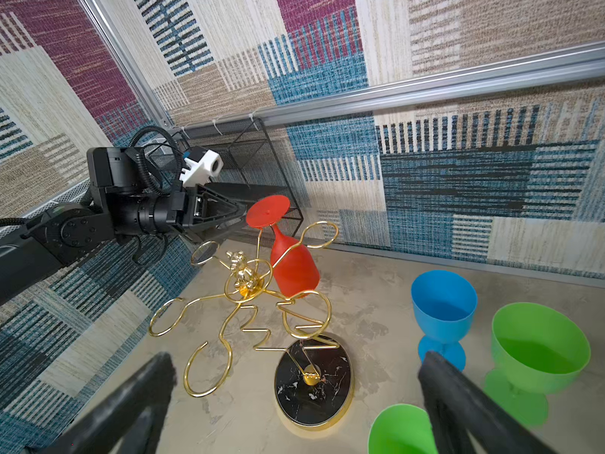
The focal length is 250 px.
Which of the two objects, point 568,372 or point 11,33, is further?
point 11,33

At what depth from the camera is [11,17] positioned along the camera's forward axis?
51.7 centimetres

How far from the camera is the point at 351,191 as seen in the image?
64.7cm

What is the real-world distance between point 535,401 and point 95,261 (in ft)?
3.157

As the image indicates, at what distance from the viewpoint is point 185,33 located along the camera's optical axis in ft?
1.836

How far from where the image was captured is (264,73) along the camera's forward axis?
54.0 centimetres

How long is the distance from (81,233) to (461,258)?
72.4 cm

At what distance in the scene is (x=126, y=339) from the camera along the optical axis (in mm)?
762

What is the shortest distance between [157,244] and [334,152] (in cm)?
62.5

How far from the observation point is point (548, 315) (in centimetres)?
32.0

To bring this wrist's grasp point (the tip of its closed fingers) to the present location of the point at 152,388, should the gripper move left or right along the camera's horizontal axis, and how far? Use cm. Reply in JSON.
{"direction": "left", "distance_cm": 4.5}

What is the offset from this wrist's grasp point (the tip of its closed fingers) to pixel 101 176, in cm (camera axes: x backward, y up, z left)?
(-23.8, 11.3, 26.4)

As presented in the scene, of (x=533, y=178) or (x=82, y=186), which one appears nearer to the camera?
(x=533, y=178)

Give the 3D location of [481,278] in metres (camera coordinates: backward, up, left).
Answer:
(-0.549, -0.101, -0.376)

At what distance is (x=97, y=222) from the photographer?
1.060 feet

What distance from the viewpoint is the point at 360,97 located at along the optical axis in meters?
0.436

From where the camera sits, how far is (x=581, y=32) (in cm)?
32.1

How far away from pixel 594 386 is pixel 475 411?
1.700ft

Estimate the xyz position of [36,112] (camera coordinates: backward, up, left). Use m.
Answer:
(-0.561, 0.242, 0.602)

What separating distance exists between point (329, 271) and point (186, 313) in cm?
43.3

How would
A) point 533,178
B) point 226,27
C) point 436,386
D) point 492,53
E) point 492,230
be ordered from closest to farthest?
point 436,386, point 492,53, point 533,178, point 226,27, point 492,230

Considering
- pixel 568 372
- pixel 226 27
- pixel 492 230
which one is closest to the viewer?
pixel 568 372

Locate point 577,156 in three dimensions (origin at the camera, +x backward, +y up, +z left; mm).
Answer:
(-404, 103, -426)

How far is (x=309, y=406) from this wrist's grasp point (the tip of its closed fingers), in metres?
0.437

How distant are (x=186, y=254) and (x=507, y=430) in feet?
3.163

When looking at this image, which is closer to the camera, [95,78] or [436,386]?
[436,386]

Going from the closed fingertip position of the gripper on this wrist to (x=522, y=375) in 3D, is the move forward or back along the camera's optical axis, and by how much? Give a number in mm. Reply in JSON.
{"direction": "forward", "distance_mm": 201}
